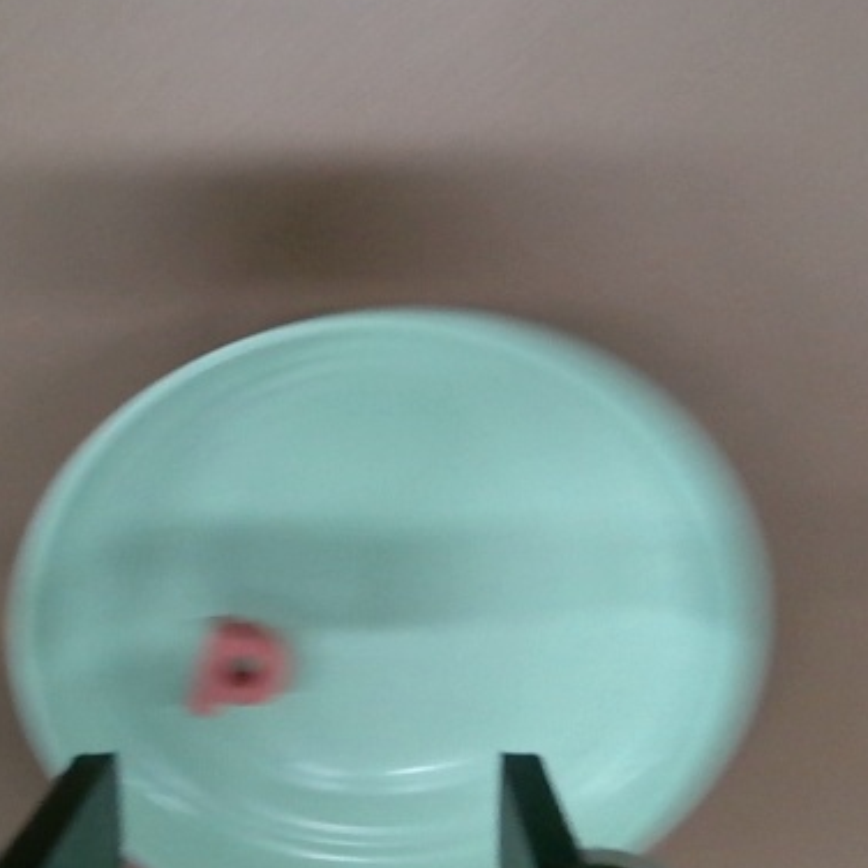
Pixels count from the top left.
Input: What's the left-right separation from the fingertips to the salmon letter @ column 238, row 663?
Output: left: 2.6 cm
Input: How much farther forward along the gripper's axis is the salmon letter @ column 238, row 663 than the fingertips?
Output: 9.4 cm
